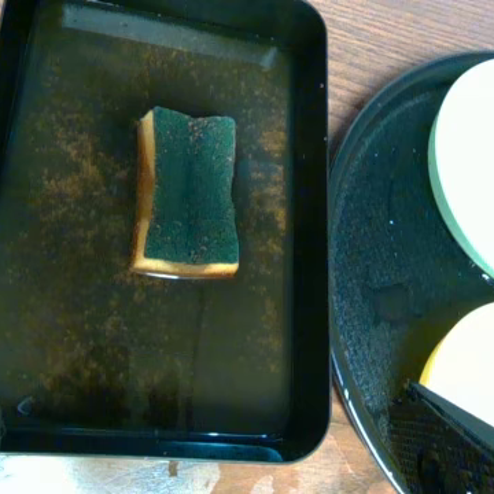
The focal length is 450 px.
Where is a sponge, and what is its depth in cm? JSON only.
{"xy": [185, 240], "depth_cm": 23.2}
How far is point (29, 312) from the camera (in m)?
0.232
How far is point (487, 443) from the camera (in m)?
0.066
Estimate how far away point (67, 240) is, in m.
0.246
